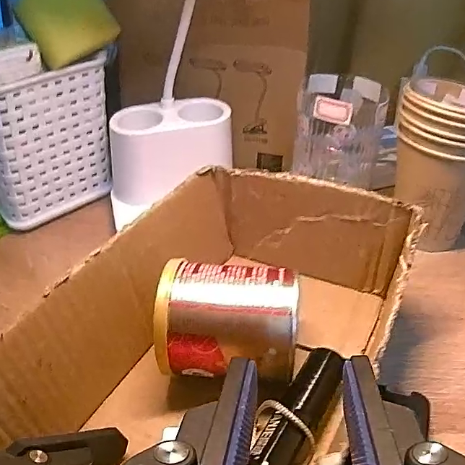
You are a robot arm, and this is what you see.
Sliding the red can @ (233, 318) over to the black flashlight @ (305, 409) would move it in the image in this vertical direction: down.
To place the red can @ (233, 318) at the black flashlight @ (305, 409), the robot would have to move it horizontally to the right in the image.
